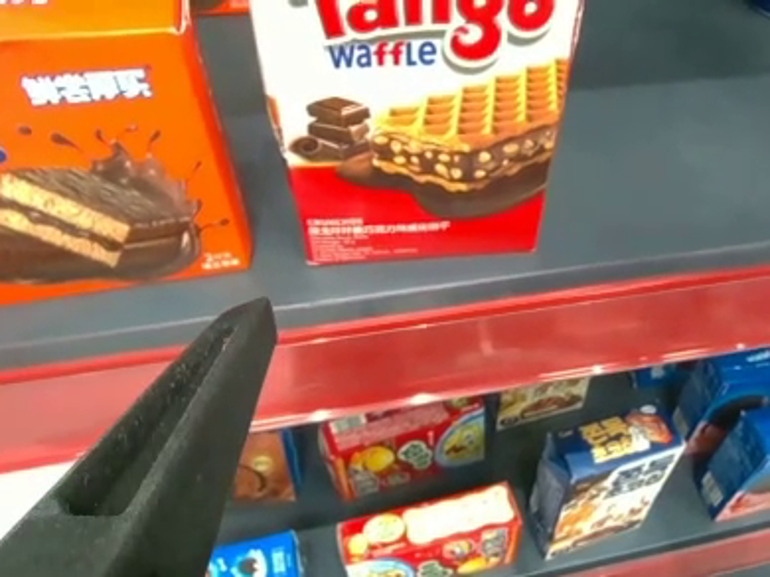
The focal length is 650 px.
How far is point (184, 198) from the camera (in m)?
0.220
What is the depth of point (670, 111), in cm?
34.8
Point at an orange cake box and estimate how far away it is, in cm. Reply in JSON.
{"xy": [42, 186], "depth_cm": 20.3}
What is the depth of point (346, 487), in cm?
58.7
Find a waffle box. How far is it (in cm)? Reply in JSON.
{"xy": [415, 85], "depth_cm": 20.4}
